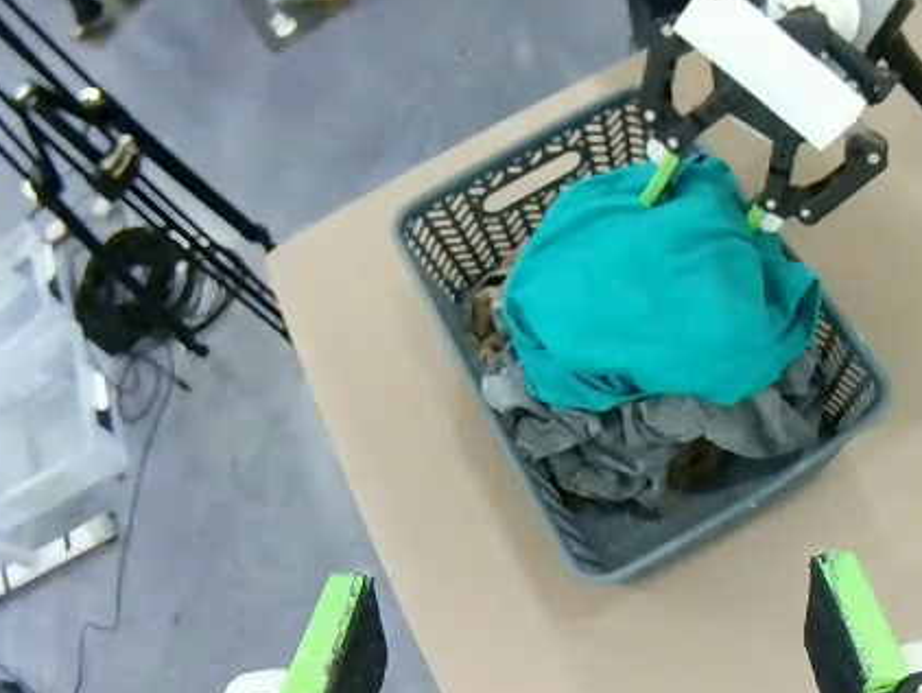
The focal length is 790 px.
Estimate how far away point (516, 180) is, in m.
0.59
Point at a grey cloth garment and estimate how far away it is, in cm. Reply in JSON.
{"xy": [615, 455], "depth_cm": 51.3}
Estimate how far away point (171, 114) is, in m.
2.08
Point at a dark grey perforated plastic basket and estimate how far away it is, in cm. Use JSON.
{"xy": [464, 226], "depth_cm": 60.2}
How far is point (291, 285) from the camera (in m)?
0.70
